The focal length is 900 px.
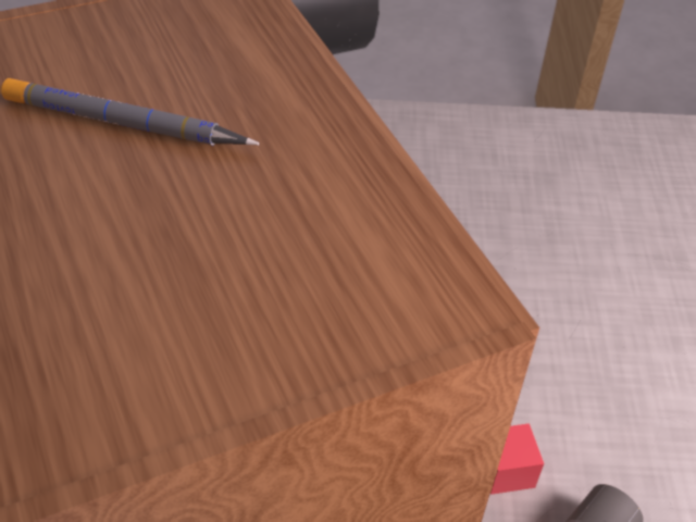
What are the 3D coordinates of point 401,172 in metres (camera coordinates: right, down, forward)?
(0.018, -0.030, 0.305)

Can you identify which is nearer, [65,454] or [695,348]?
[65,454]

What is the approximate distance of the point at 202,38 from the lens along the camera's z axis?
35.6 centimetres

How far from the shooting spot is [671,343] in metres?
0.62

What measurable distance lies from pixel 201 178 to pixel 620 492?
32.9 cm

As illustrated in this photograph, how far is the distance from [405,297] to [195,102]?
116mm

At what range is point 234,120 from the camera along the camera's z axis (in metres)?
0.32

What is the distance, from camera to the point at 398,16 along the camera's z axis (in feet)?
7.65

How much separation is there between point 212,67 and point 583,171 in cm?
47.2

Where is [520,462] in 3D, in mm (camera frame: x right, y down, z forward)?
(100, 117, 523)

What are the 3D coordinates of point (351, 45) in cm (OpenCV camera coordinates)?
(0.3, -14.5, 60.6)

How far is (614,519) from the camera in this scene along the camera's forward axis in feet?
1.63

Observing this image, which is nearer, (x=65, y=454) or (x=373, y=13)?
(x=65, y=454)

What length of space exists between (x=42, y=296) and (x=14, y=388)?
33mm

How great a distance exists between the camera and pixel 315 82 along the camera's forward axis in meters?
0.34

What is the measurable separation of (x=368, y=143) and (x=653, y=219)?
1.500 feet

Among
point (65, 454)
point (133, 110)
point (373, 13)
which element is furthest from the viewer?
point (373, 13)

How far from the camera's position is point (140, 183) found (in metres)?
0.30

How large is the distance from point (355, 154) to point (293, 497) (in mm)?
117

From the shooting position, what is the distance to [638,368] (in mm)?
608

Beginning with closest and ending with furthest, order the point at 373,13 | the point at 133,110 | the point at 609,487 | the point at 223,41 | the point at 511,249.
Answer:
the point at 133,110 → the point at 223,41 → the point at 609,487 → the point at 373,13 → the point at 511,249

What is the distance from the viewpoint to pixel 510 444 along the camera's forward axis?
53.1cm
